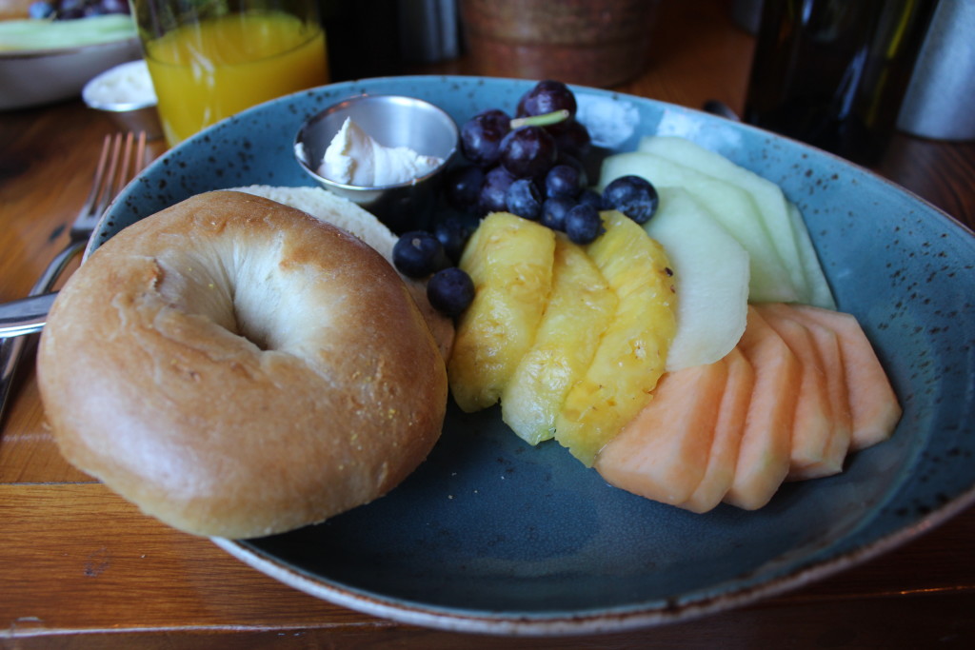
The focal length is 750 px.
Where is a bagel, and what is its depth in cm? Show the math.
Position in the image: (240, 369)
Endpoints: (41, 340), (445, 396)
Apparent size = √((445 - 41)² + (396 - 340)²) = 408 px
Real size ≈ 10.7 cm
Depth = focal length · real size / apparent size = 750 · 10.7 / 408 = 19.7 cm
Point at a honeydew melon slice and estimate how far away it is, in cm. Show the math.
Position in the image: (721, 209)
Endpoints: (633, 151), (799, 293)
Apparent size = √((799 - 633)² + (293 - 151)²) = 218 px
Real size ≈ 8.2 cm
Depth = focal length · real size / apparent size = 750 · 8.2 / 218 = 28.2 cm
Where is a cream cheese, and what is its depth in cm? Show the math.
Position in the image: (371, 160)
Endpoints: (325, 153), (435, 167)
Apparent size = √((435 - 325)² + (167 - 153)²) = 111 px
Real size ≈ 4.4 cm
Depth = focal length · real size / apparent size = 750 · 4.4 / 111 = 29.7 cm
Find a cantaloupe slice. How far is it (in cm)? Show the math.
Position in the image: (766, 416)
Endpoints: (758, 508), (764, 319)
Apparent size = √((764 - 758)² + (508 - 319)²) = 189 px
Real size ≈ 5.5 cm
Depth = focal length · real size / apparent size = 750 · 5.5 / 189 = 21.8 cm
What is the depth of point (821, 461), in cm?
21.2
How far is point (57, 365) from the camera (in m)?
0.192
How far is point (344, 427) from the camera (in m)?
0.193
